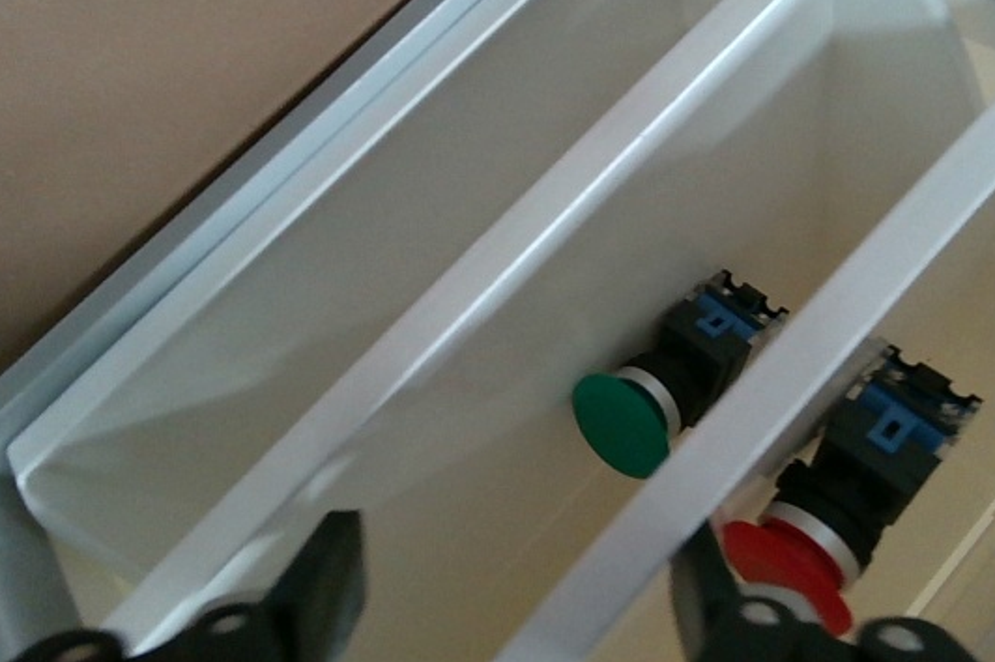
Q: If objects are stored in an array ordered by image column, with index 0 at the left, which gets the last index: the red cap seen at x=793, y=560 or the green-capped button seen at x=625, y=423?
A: the red cap
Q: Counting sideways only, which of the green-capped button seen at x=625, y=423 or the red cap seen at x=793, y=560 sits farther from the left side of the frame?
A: the red cap
